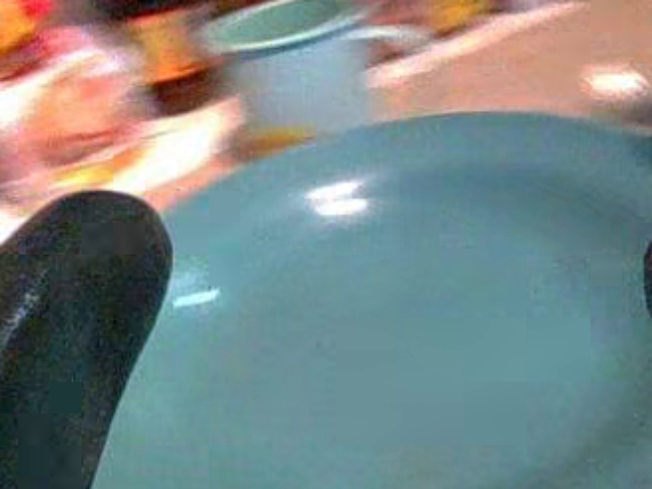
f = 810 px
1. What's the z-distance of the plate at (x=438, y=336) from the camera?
~0.278m.
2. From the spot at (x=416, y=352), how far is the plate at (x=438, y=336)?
~0.010m.
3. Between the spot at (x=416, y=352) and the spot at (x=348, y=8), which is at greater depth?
The spot at (x=348, y=8).
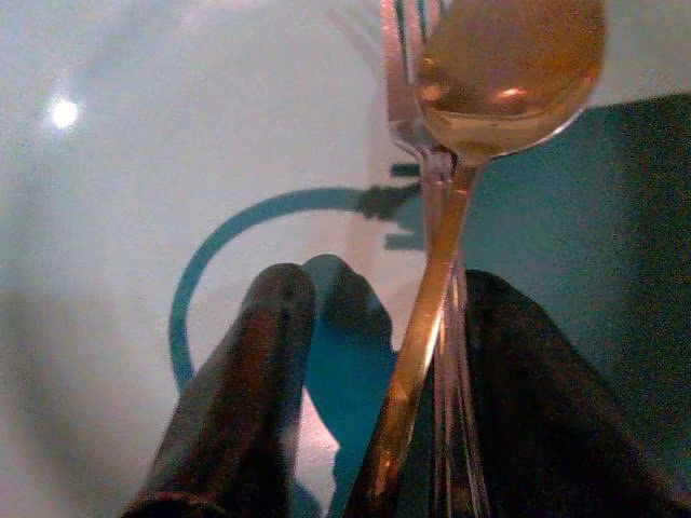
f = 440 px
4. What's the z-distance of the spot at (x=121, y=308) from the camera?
~0.119m.
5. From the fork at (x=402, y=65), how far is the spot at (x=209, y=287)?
~0.077m.
